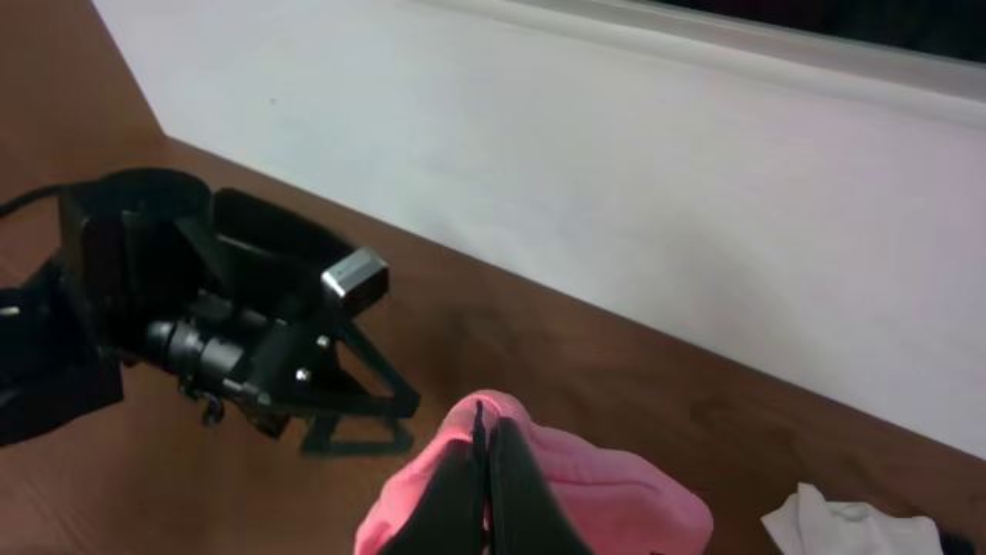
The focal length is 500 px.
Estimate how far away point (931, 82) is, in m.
0.37
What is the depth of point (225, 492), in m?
0.53
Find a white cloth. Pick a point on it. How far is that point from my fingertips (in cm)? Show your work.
Where the fingertips would meet: pixel (487, 459), depth: about 9.5 cm
White cloth: pixel (817, 526), depth: about 49.6 cm
Ahead = object depth - fingertip depth = 49.6 - 9.5 = 40.1 cm
Right of the fingertips: about 33.0 cm
Down from the fingertips: about 21.7 cm
Total distance = sqrt(ahead^2 + right^2 + down^2) = sqrt(40.1^2 + 33.0^2 + 21.7^2) = 56.3 cm
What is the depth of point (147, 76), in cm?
88.1
